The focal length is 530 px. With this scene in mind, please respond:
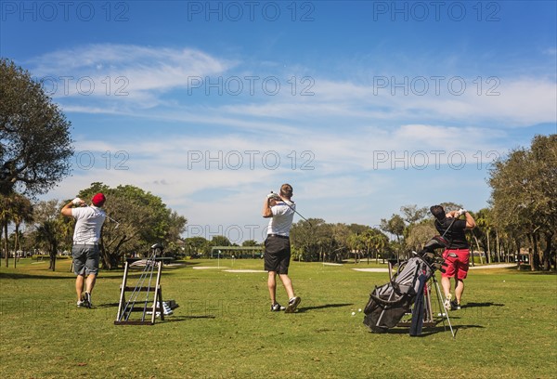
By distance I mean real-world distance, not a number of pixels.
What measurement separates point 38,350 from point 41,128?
93.2 ft

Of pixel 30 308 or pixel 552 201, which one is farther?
pixel 552 201

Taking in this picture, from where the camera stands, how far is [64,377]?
17.8 feet

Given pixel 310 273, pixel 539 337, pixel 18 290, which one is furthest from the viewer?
pixel 310 273

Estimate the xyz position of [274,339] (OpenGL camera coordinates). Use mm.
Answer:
(-59, -2111, -7504)

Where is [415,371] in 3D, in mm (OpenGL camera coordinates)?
(1485, -1968, -5777)

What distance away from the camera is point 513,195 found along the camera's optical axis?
4544 cm

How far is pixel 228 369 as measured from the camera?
19.0 ft

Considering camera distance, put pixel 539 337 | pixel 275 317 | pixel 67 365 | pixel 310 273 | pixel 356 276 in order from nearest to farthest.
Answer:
pixel 67 365 → pixel 539 337 → pixel 275 317 → pixel 356 276 → pixel 310 273

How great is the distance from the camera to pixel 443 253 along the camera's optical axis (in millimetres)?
12047

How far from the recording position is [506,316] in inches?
399

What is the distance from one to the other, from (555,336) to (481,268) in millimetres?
63108

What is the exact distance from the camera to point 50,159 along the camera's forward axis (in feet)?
110

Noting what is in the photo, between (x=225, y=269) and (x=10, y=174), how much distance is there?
75.7 ft

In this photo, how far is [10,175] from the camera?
108 feet

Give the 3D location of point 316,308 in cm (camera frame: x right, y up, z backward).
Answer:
(79, -251, -1122)

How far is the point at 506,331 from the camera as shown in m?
8.31

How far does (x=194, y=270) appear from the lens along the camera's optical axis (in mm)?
48938

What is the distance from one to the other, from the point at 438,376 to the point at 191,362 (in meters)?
2.71

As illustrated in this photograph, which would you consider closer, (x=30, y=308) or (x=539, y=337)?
(x=539, y=337)

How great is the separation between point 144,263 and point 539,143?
4635cm

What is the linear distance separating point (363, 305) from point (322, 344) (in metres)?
5.08

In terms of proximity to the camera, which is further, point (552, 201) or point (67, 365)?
point (552, 201)
